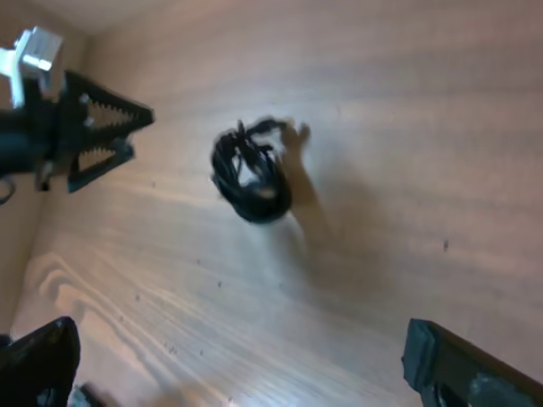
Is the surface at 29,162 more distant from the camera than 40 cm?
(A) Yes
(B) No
B
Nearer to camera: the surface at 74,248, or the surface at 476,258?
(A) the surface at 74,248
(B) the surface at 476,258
B
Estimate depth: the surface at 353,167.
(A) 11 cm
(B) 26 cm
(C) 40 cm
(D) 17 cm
C
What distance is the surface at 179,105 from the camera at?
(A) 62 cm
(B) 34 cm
A
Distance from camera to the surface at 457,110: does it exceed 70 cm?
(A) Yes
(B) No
B
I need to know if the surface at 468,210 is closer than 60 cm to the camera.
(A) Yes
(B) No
A
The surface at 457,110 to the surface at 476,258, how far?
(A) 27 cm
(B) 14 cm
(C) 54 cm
B
